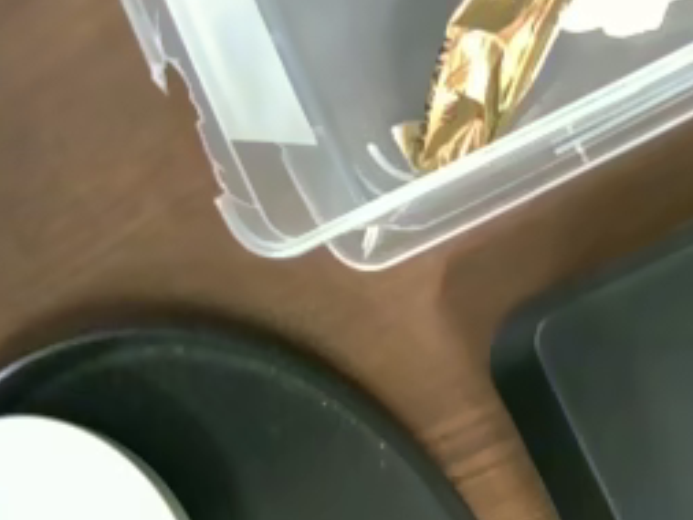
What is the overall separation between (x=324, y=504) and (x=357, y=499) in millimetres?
17

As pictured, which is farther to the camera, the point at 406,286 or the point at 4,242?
the point at 4,242

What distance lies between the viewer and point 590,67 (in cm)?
35.0

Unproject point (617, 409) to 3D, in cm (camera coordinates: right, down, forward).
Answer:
(11.4, 6.3, 35.8)

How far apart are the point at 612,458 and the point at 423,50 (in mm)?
192

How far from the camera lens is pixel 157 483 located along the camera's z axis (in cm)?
43.8

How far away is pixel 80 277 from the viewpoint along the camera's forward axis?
47.5 cm

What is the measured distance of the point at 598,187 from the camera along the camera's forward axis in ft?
1.175

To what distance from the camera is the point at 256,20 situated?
387 mm

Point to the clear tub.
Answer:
[206,23]

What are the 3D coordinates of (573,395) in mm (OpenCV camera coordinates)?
(97, 58, 366)

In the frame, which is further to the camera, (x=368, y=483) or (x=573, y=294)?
(x=368, y=483)

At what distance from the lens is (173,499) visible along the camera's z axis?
43.6 centimetres

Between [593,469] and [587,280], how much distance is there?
3.21 inches

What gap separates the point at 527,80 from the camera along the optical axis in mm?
344

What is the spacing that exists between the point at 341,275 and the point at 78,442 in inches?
6.03

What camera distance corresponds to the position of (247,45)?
37.0 cm

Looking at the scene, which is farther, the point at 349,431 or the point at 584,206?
the point at 349,431
